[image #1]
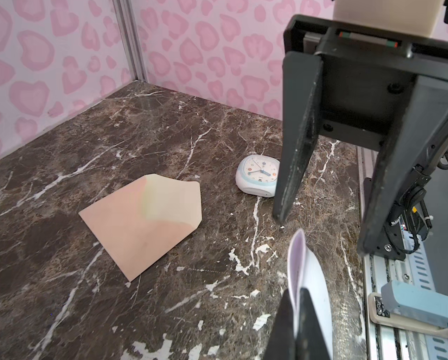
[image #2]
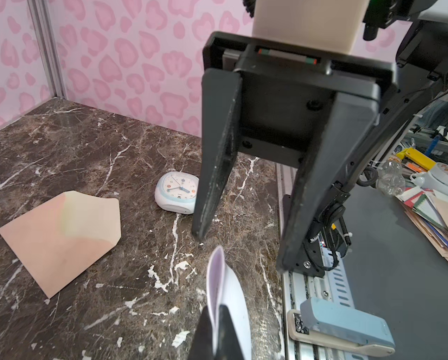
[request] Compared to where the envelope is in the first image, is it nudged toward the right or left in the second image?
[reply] left
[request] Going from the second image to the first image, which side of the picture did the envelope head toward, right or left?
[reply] right
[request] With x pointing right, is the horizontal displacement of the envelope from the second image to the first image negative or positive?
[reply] positive
